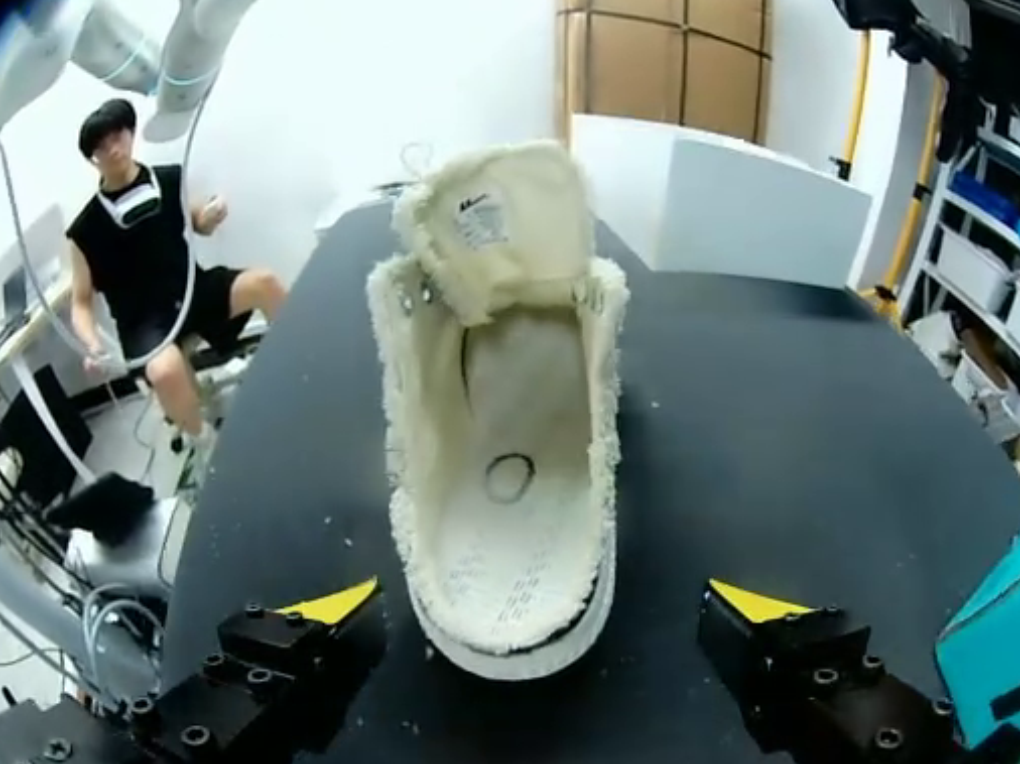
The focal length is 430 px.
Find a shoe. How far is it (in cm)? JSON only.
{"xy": [498, 309], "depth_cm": 21.4}
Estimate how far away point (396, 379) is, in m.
0.143
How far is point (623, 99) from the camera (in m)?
1.060
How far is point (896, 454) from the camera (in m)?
0.227
